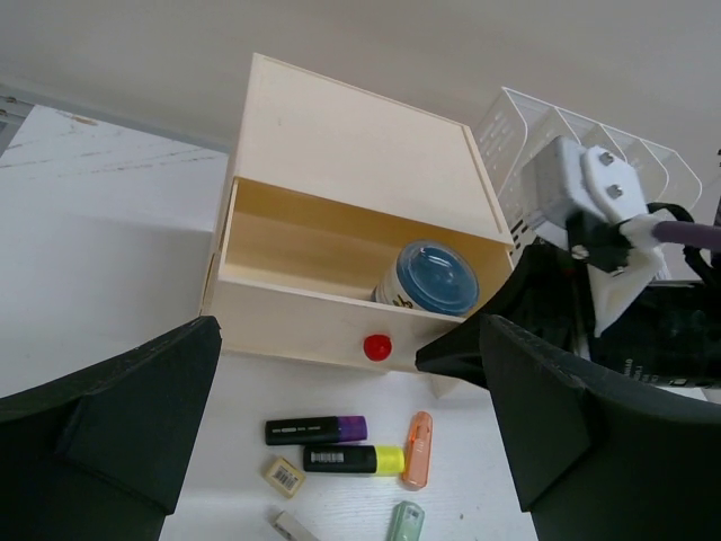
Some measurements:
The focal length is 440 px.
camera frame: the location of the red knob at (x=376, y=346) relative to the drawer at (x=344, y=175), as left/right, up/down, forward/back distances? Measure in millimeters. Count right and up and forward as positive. +23, -121, -39
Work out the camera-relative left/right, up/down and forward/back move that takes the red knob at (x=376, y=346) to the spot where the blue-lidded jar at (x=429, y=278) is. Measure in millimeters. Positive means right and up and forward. +36, +44, +8
